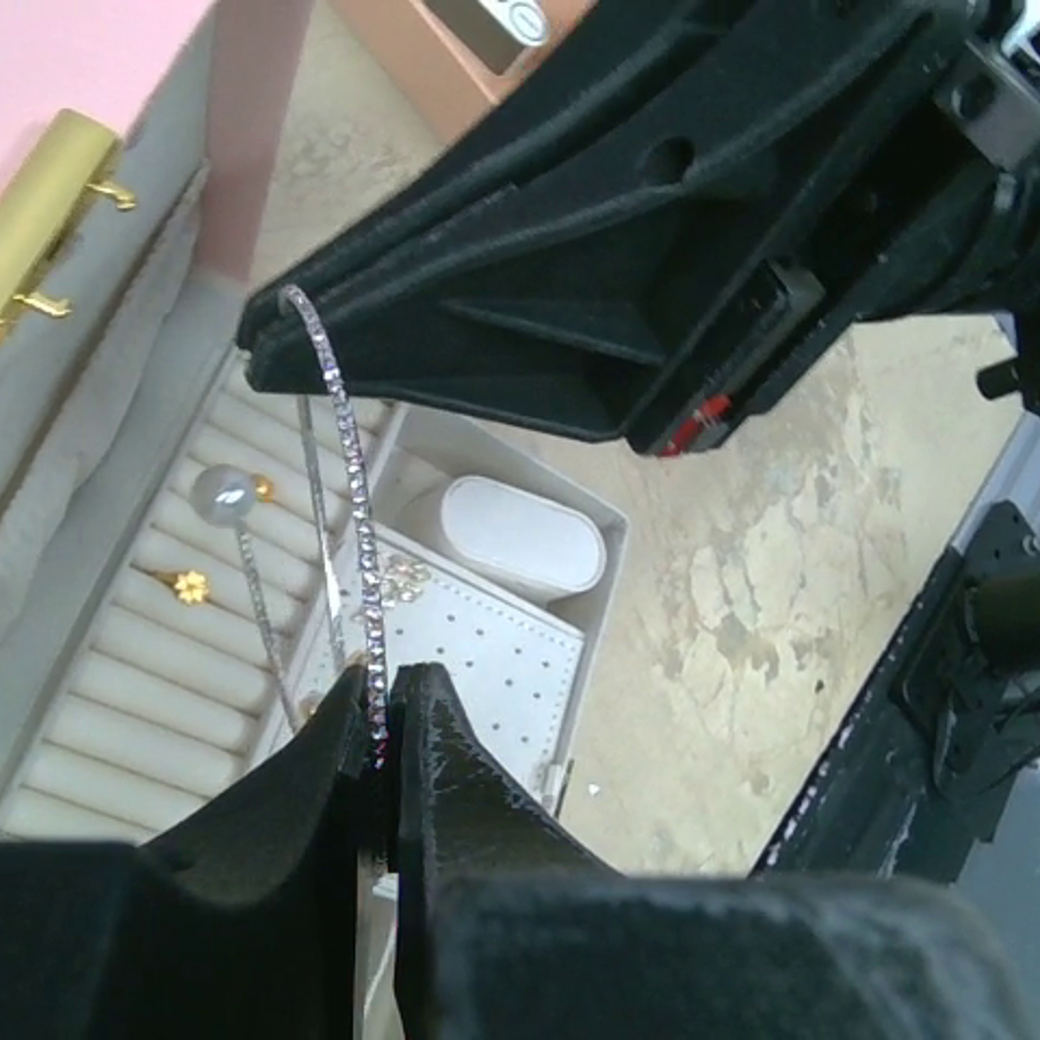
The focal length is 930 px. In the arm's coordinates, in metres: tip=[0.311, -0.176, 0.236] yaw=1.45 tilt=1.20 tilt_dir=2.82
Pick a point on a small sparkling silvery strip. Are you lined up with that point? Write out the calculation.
Small sparkling silvery strip: pixel (293, 297)
Where the gripper would land if lowered vertically: (183, 753)
Error right in the picture ≈ -0.020 m, after correcting for the viewing angle (in raw pixels, the point is right of the landing spot)
Error up in the picture ≈ 0.067 m
Picture right, in the arm's axes = (cos(yaw), sin(yaw)) = (cos(1.45), sin(1.45)) = (0.121, 0.993)
Picture up, in the arm's axes = (-sin(yaw), cos(yaw)) = (-0.993, 0.121)
Move = error right × picture right + error up × picture up = -0.020 × (0.121, 0.993) + 0.067 × (-0.993, 0.121) = (-0.069, -0.012) m
New position = tip + move = (0.311, -0.176) + (-0.069, -0.012) = (0.242, -0.188) m
Distance to move = √((-0.069)² + (-0.012)²) = 0.070 m
Lined up (within 0.02 m)? 0.070 ≥ 0.02, so no
